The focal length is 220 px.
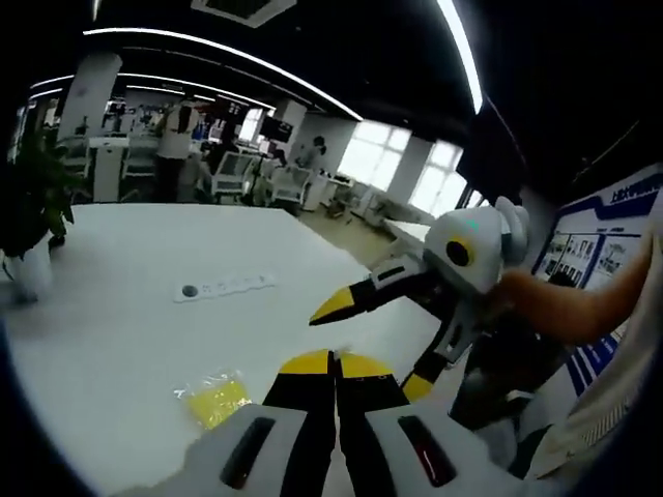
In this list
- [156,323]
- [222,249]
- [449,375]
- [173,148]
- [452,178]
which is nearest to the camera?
[156,323]

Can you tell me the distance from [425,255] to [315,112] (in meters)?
7.395

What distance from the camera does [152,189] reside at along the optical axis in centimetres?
191.0

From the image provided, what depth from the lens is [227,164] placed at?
86.82 inches

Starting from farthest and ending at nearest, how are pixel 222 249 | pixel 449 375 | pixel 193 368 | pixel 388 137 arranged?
pixel 388 137 → pixel 222 249 → pixel 449 375 → pixel 193 368

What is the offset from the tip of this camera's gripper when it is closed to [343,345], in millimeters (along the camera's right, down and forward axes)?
(22, 177, 358)

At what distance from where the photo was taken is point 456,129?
3451mm

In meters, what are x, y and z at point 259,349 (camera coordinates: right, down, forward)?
(-0.150, 0.199, 0.384)

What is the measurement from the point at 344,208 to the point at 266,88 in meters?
4.497

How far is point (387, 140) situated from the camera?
4.991 meters

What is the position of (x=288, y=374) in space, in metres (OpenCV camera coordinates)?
(-0.019, 0.051, 0.077)

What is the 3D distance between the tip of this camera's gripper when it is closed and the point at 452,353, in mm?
103

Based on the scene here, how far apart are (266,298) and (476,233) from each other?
50.2 centimetres

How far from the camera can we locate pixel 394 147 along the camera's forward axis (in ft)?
16.180

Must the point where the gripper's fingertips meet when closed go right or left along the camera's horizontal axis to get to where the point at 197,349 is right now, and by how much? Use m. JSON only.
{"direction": "left", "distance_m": 0.251}

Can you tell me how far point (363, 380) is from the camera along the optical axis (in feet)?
0.238

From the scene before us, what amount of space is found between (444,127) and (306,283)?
4.676m

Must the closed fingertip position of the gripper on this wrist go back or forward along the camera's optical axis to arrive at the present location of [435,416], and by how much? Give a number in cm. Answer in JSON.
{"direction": "back", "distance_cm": 7.9}

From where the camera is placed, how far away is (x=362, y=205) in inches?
205.02

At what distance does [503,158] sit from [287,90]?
235.29 inches

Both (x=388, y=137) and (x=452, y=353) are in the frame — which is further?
(x=388, y=137)

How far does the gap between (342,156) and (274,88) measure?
2825 millimetres

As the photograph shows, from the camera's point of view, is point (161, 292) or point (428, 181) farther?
point (428, 181)

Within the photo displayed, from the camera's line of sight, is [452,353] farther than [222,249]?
No

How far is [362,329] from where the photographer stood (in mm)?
559

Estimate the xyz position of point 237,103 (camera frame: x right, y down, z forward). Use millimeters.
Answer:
(-1469, -2196, 2524)

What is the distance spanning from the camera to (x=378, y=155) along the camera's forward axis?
16.964 feet
